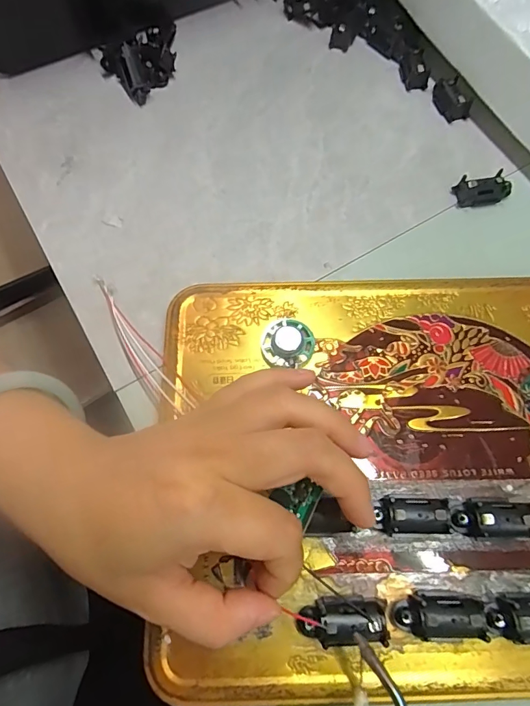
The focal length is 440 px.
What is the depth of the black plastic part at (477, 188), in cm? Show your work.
Endpoints: (451, 193), (511, 183)
Actual span ~ 3.8 cm
Span in pixels = sqrt((511 - 451)**2 + (193 - 183)**2) = 61 px
Depth = focal length * actual span / span in pixels = 440 * 3.8 / 61 = 27.4 cm
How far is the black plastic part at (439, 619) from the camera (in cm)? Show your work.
Endpoints: (389, 616), (486, 616)
Actual span ~ 3.9 cm
Span in pixels = 486 - 389 = 97 px
Depth = focal length * actual span / span in pixels = 440 * 3.9 / 97 = 17.7 cm
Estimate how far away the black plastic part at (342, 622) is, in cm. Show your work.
Endpoints: (295, 624), (386, 620)
Actual span ~ 3.7 cm
Span in pixels = sqrt((386 - 295)**2 + (624 - 620)**2) = 91 px
Depth = focal length * actual span / span in pixels = 440 * 3.7 / 91 = 17.9 cm
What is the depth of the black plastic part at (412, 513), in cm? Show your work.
Endpoints: (375, 515), (450, 513)
Actual span ~ 3.3 cm
Span in pixels = sqrt((450 - 375)**2 + (515 - 513)**2) = 75 px
Depth = focal length * actual span / span in pixels = 440 * 3.3 / 75 = 19.4 cm
